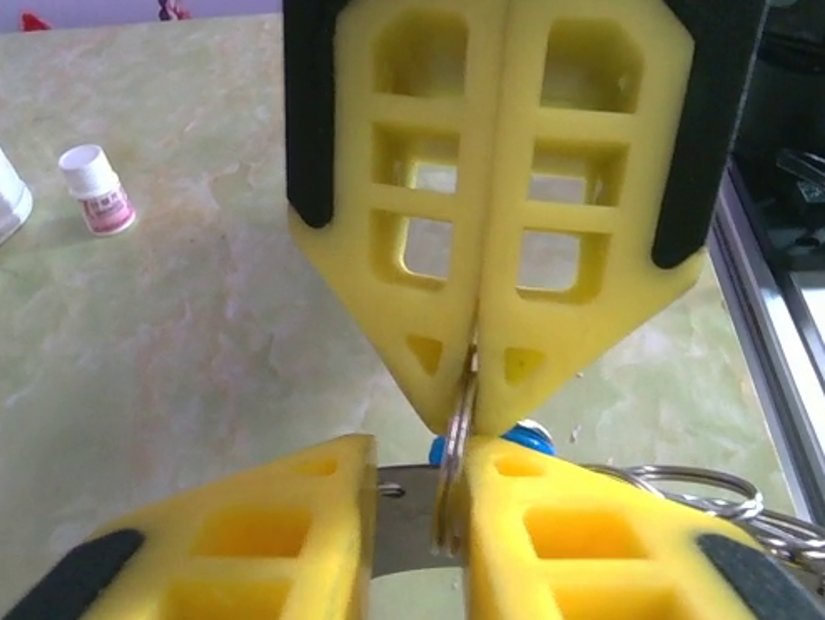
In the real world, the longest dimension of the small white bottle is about 0.057 meters.
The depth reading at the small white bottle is 0.381 meters.
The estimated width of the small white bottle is 0.026 meters.
